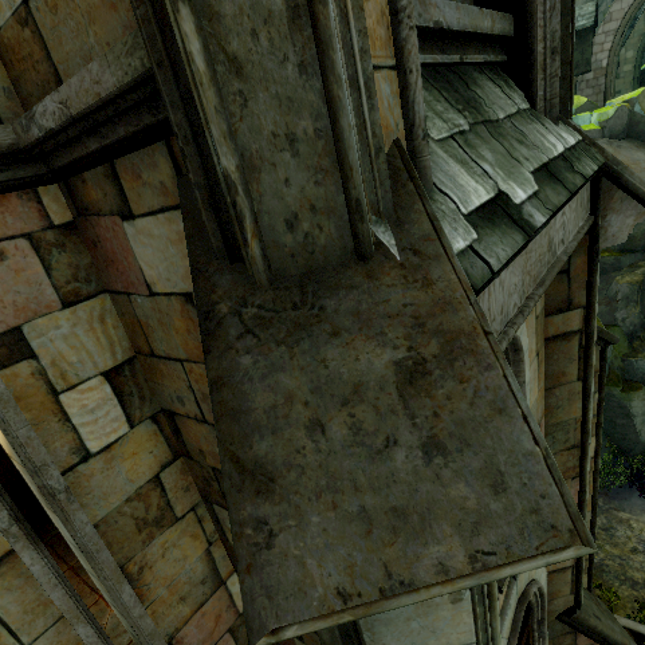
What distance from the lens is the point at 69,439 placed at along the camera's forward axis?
8.55 feet

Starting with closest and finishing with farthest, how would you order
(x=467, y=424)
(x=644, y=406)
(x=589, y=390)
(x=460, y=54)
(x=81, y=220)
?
(x=467, y=424), (x=81, y=220), (x=460, y=54), (x=589, y=390), (x=644, y=406)

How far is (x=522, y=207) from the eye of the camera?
232 centimetres

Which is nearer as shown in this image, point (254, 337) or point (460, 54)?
point (254, 337)

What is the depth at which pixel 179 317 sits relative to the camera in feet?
7.83

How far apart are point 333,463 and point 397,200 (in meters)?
0.99

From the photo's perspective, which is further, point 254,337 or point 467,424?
point 254,337

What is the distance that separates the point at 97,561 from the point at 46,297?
1.76 m

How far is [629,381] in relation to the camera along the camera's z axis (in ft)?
54.5

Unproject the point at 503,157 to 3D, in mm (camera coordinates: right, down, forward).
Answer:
(1038, -934, 2580)

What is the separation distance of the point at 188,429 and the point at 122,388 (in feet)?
1.71

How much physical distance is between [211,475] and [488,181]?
260 centimetres

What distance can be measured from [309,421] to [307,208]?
69 cm

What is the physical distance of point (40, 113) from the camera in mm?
2035

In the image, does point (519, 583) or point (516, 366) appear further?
point (519, 583)

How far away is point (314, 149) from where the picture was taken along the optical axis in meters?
1.40

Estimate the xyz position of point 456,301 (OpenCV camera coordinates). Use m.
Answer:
(0.43, -0.06, 1.41)

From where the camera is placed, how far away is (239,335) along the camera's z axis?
1.41m

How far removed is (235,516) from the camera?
114 centimetres

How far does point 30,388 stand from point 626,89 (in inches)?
1801

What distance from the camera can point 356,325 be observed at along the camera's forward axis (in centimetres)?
139

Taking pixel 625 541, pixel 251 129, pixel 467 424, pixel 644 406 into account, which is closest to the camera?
pixel 467 424

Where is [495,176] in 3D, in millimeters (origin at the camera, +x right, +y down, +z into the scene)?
(907, -756, 2350)
